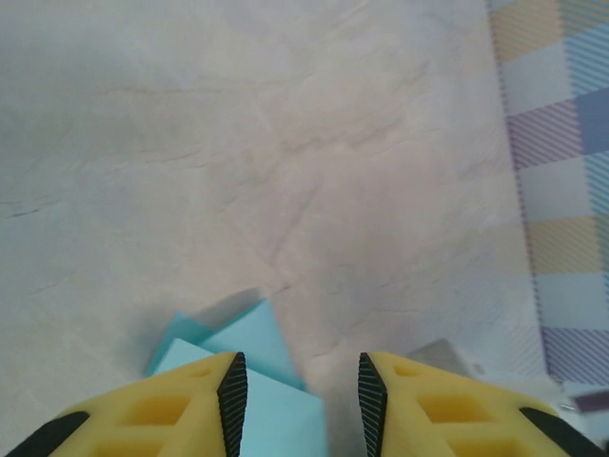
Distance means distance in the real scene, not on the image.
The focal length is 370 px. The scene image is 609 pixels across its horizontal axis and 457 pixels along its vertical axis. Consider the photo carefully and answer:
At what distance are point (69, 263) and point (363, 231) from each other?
18.5 centimetres

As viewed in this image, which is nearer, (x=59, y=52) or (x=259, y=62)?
(x=59, y=52)

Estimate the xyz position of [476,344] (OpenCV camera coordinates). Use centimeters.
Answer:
(18.3, 11.8, 38.2)

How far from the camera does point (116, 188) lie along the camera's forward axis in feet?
0.50

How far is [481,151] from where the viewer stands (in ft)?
1.51

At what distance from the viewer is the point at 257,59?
21.5 centimetres

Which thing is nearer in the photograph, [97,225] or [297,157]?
[97,225]

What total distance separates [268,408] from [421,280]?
0.18 metres

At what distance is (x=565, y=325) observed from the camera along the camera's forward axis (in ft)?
1.90

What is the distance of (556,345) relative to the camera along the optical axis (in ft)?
1.94

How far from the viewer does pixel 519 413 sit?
61 millimetres

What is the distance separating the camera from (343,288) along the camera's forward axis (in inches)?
9.65

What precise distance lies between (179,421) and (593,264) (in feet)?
2.18

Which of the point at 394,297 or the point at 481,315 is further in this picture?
the point at 481,315

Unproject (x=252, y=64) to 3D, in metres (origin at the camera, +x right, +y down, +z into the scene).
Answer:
(-0.026, -0.094, 0.212)

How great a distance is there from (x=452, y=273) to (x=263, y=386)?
0.798 feet

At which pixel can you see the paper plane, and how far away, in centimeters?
(242, 339), 18.6 centimeters

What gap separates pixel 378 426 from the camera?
7.4cm
